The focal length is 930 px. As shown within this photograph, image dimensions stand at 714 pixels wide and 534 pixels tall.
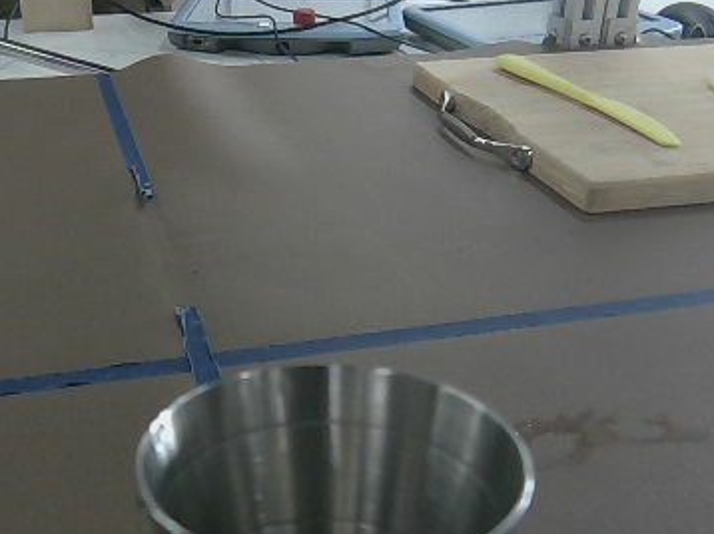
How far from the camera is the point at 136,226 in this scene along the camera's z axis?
0.446 meters

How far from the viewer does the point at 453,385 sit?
342 millimetres

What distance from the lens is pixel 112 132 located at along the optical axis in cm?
56.3

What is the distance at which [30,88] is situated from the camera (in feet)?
2.108

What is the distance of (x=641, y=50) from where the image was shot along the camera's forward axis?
0.717 meters

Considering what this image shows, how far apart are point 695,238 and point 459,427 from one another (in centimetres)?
31.2

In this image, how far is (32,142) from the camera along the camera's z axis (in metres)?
0.543

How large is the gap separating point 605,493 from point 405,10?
1047mm

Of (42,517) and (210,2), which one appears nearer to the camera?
(42,517)

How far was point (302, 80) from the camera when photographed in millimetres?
679

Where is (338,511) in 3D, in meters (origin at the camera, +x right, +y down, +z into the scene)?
(-0.004, 0.052, 0.197)

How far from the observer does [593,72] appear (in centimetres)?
66.1

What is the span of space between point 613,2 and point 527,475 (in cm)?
65.7

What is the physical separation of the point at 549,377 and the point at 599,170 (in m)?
0.176

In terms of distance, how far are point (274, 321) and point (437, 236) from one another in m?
0.113

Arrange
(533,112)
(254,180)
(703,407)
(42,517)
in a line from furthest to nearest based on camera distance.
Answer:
1. (533,112)
2. (254,180)
3. (703,407)
4. (42,517)

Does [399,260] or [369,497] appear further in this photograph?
[399,260]

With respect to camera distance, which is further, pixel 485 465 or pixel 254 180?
pixel 254 180

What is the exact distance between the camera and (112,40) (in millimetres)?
1180

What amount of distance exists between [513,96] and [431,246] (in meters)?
0.195

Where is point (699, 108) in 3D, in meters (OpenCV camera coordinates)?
(0.208, -0.097, 0.594)

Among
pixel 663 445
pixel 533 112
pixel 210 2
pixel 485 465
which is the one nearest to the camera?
pixel 485 465

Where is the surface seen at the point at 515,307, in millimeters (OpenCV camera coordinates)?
(65, 17, 395)
